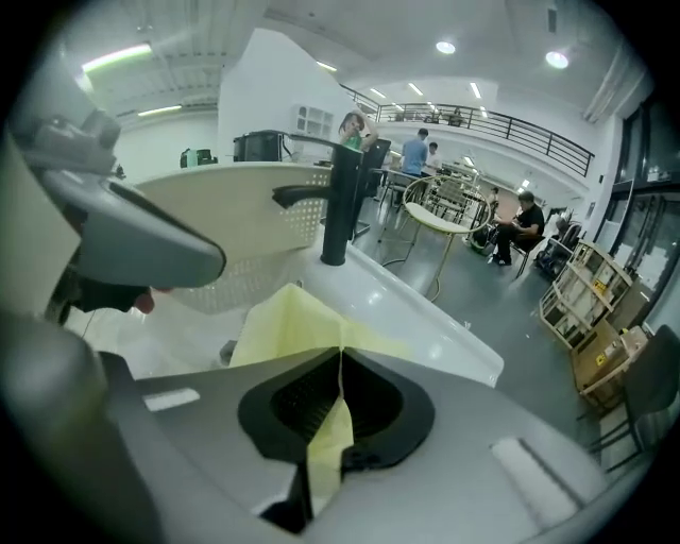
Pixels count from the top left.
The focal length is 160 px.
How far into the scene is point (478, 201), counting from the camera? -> 210 cm.
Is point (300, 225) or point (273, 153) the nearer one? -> Point (300, 225).
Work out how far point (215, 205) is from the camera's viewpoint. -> 16 cm.
